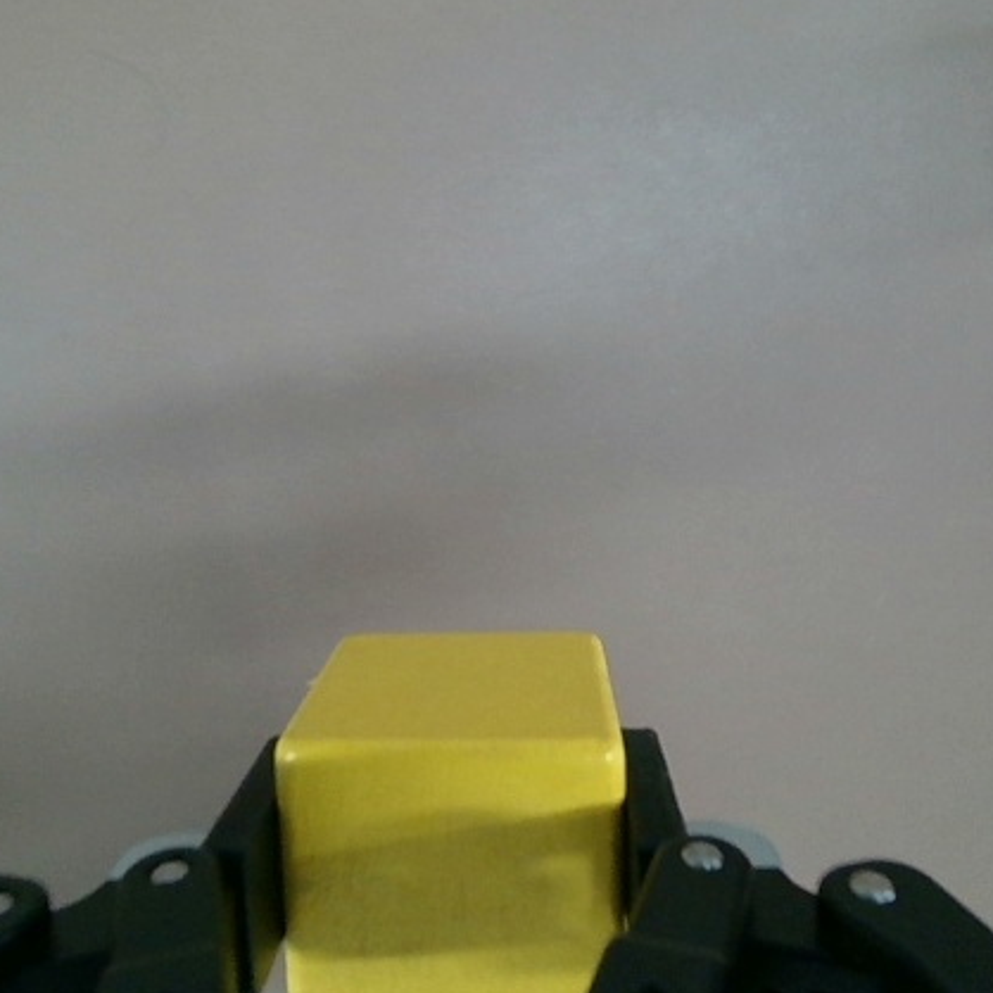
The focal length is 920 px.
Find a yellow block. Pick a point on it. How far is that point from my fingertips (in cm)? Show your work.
Where the fingertips would meet: at (460, 775), depth ≈ 16.4 cm
Yellow block: at (450, 763), depth ≈ 13.0 cm
Forward = object depth - fingertip depth = 13.0 - 16.4 = -3.4 cm
Right of the fingertips ≈ 0.1 cm
Down from the fingertips ≈ -1.4 cm
Straight-line distance = √(forward² + right² + down²) = √((-3.4)² + 0.1² + (-1.4)²) = 3.7 cm
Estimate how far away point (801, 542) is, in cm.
49.6
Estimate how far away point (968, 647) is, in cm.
50.6
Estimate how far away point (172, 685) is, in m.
0.512
